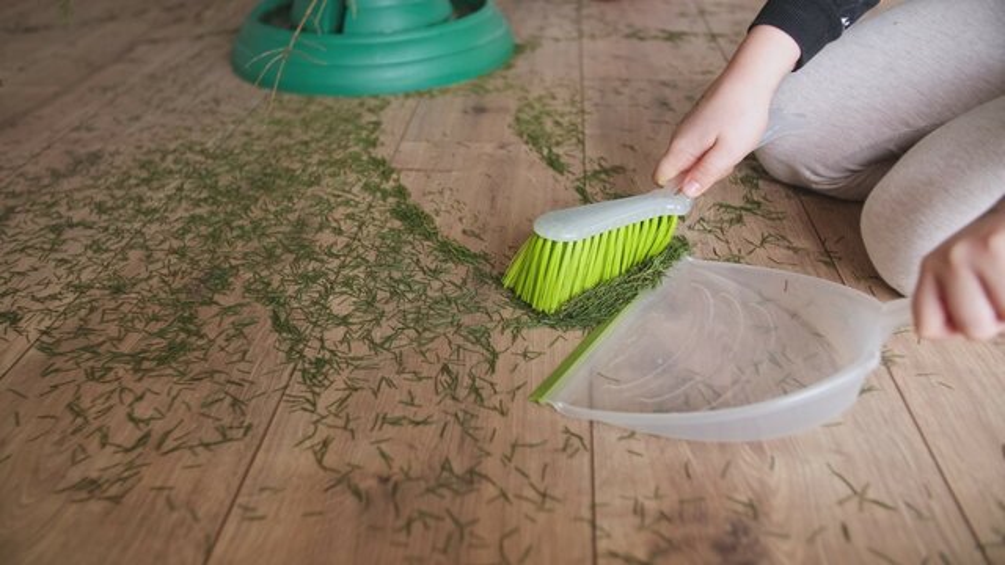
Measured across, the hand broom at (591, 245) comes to 5.2 centimetres.
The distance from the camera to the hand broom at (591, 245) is 66.8 centimetres.
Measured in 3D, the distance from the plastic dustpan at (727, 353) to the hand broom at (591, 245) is 11.1 centimetres.
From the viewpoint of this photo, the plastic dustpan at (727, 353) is 62.9 centimetres away.
